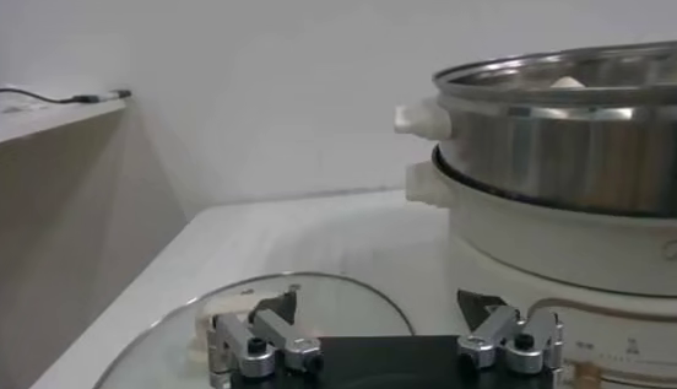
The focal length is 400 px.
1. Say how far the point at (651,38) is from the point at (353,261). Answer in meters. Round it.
0.56 m
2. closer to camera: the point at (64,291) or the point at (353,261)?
The point at (353,261)
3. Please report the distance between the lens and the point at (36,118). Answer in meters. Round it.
0.56 m
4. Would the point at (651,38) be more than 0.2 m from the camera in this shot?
Yes
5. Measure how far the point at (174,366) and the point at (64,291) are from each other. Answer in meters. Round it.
0.63 m
